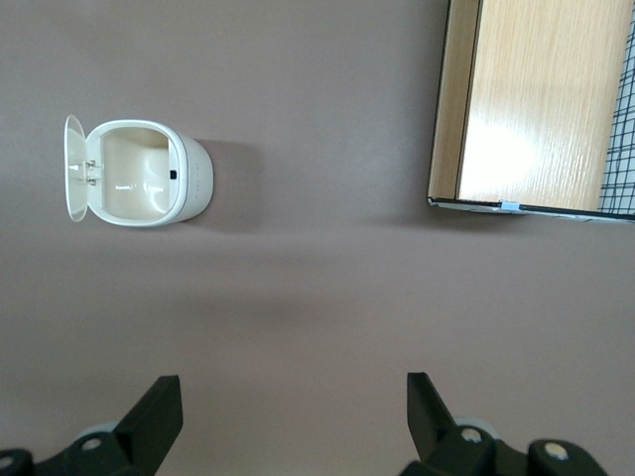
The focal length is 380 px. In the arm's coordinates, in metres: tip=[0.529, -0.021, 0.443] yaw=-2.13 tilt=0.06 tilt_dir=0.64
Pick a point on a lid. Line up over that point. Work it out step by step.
Lid: at (74, 167)
Going straight down, the gripper lands at: (333, 242)
Offset right in the image ≈ -0.295 m
Offset up in the image ≈ 0.111 m
Image right, in the arm's axes = (cos(yaw), sin(yaw)) = (cos(-2.13), sin(-2.13)) = (-0.531, -0.848)
Image up, in the arm's axes = (-sin(yaw), cos(yaw)) = (0.848, -0.531)
Move = offset right × image right + offset up × image up = -0.295 × (-0.531, -0.848) + 0.111 × (0.848, -0.531) = (0.251, 0.191) m
Goal = tip + move = (0.529, -0.021) + (0.251, 0.191) = (0.780, 0.170) m
Distance to move = √(0.251² + 0.191²) = 0.315 m
Lined up before moving (within 0.02 m)? 0.315 ≥ 0.02, so no
